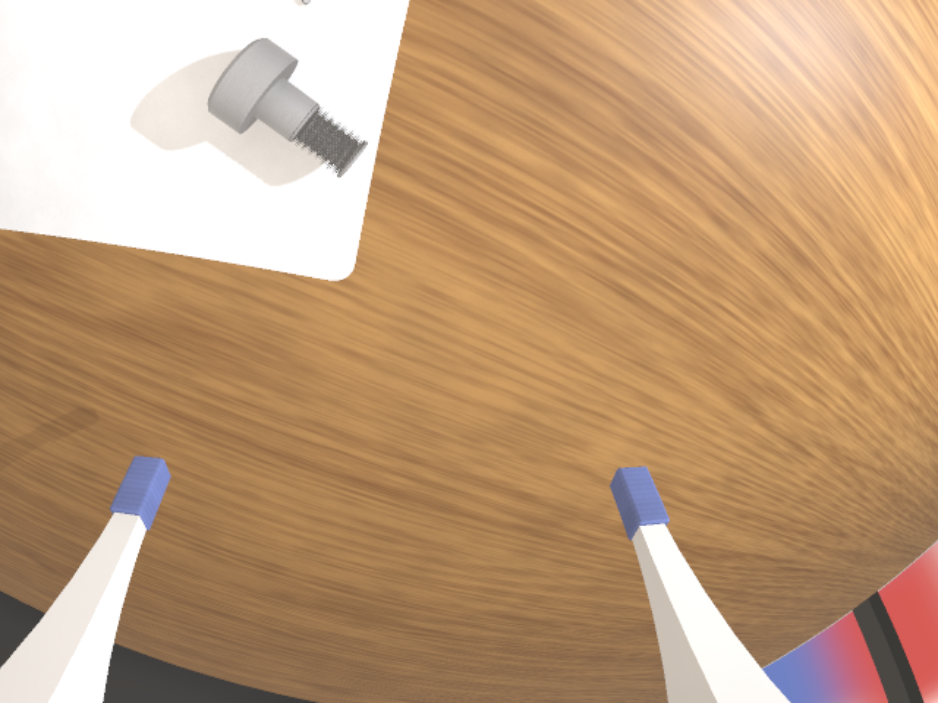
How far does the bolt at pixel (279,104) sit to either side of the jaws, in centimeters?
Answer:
Laterally, the bolt at pixel (279,104) lies away from the gripper tips by 4.4cm to the left.
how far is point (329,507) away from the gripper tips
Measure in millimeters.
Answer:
The distance from the fingertips to point (329,507) is 262mm.
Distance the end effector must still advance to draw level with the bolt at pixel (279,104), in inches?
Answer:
Measured along the approach axis, the fingertips are short of the bolt at pixel (279,104) by 4.7in.
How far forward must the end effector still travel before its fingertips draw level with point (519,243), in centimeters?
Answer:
Looking down the gripper's axis, the fingertips are behind point (519,243) by 14.8cm.
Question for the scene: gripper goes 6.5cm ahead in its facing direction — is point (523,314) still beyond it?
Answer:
Yes
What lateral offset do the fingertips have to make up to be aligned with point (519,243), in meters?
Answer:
Centering the tool tip on point (519,243) calls for a sideways translation of 0.060m to the right.
